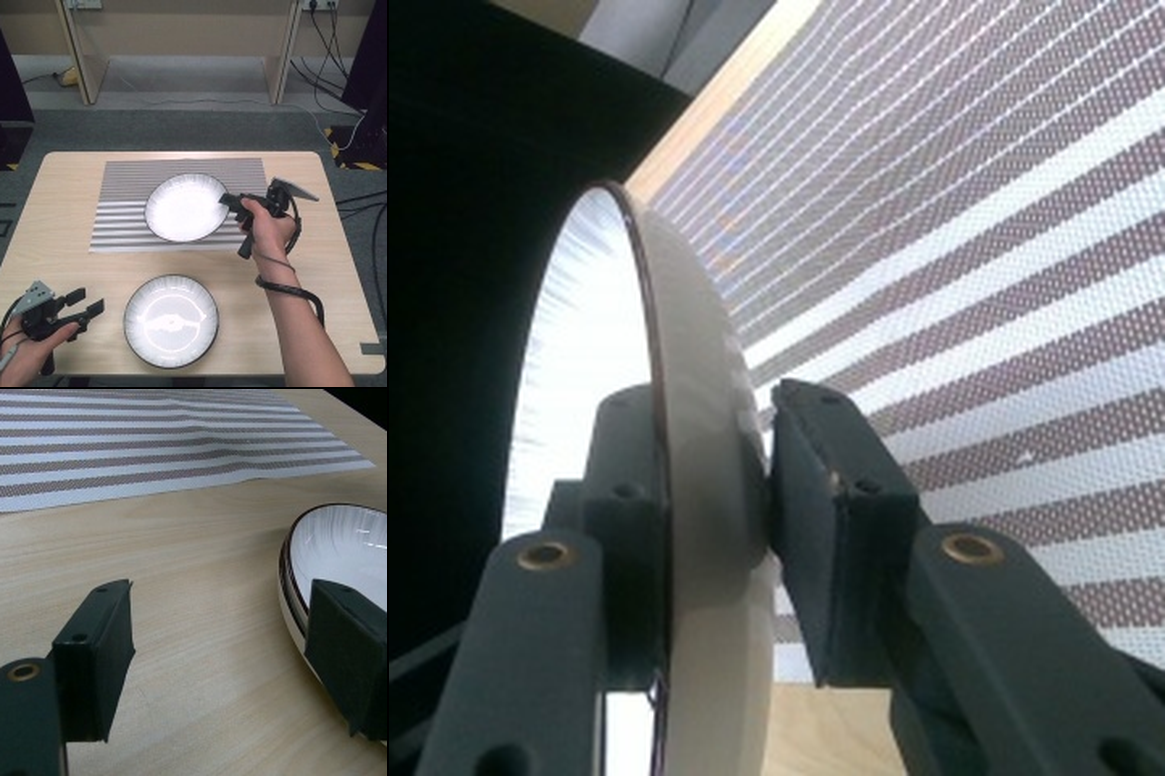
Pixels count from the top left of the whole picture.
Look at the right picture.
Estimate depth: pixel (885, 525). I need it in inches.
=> 3.1 inches
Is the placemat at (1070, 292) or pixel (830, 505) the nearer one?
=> pixel (830, 505)
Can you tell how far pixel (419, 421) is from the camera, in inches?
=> 46.7 inches
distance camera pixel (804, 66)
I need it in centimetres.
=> 34.9 centimetres
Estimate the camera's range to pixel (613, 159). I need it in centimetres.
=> 136.5 centimetres
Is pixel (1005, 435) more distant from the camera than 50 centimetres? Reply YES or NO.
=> NO
